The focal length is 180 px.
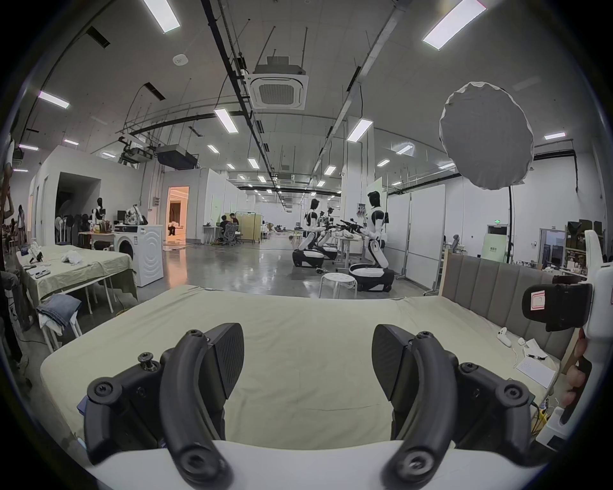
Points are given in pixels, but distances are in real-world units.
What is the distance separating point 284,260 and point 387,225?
2.847m

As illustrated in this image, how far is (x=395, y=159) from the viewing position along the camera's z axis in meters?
7.762

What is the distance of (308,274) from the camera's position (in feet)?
11.823

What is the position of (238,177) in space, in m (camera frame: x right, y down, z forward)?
(-3.252, -3.296, 7.944)

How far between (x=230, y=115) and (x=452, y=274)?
197.67 inches

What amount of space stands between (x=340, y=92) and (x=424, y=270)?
5435 mm

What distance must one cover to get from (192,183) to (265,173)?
3556 millimetres

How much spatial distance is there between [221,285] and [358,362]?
2.486m

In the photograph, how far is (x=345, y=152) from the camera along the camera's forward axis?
19.679 ft

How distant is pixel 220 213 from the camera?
755.6 cm

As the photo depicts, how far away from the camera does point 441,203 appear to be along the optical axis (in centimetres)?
234.9

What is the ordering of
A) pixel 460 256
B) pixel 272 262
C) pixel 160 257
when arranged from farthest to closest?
pixel 272 262, pixel 160 257, pixel 460 256

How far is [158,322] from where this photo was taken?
56.8cm

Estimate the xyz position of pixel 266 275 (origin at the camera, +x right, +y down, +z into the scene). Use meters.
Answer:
(-0.777, 0.559, 3.393)

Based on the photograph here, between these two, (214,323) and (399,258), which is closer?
(214,323)

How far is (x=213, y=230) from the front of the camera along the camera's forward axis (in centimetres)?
684.2

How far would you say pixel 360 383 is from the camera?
1.369ft

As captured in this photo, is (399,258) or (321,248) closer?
(399,258)

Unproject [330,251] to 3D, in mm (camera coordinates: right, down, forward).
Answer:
(681, 167, 5128)

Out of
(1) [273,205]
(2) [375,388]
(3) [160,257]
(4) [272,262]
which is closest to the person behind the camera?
(2) [375,388]

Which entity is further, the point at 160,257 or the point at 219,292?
the point at 160,257

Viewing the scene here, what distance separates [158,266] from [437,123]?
8.849m

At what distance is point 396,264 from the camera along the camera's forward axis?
12.265ft
